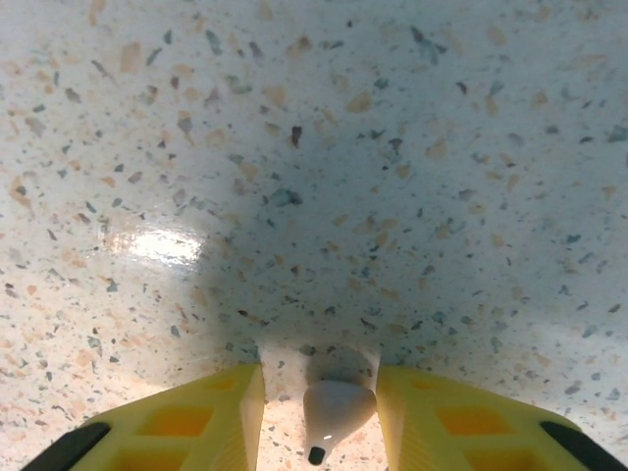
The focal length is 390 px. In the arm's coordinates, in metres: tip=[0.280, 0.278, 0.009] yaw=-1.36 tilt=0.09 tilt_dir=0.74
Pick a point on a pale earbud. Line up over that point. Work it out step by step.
Pale earbud: at (339, 410)
Where the gripper would land: (321, 382)
Error right in the image ≈ 0.004 m
Error up in the image ≈ -0.002 m
Image right, in the arm's axes = (cos(yaw), sin(yaw)) = (cos(-1.36), sin(-1.36)) = (0.209, -0.978)
Image up, in the arm's axes = (-sin(yaw), cos(yaw)) = (0.978, 0.209)
Move = error right × image right + error up × image up = 0.004 × (0.209, -0.978) + (-0.002) × (0.978, 0.209) = (-0.001, -0.004) m
Goal = tip + move = (0.280, 0.278) + (-0.001, -0.004) = (0.279, 0.274) m
Distance to move = √((-0.001)² + (-0.004)²) = 0.004 m
Lined up already (within 0.02 m)? 0.004 < 0.02, so yes
